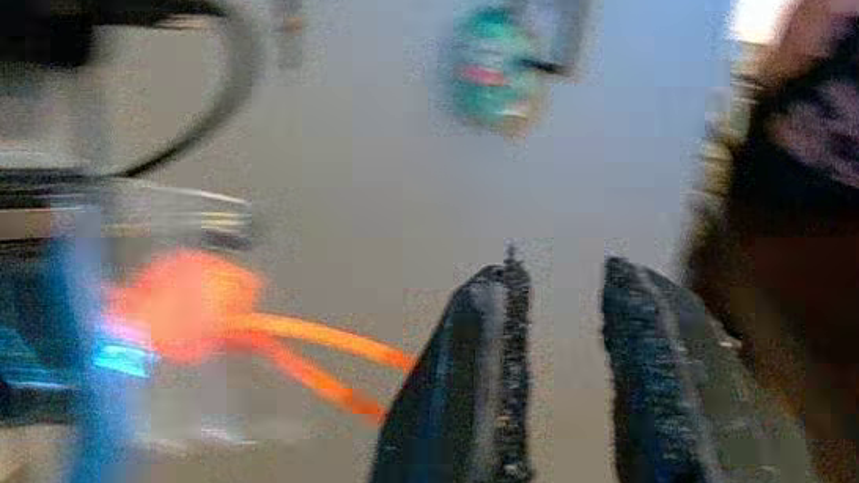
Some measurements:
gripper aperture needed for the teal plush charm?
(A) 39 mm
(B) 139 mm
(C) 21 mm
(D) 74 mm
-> (D)
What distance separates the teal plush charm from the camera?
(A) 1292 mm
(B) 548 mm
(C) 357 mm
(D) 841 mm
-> (B)
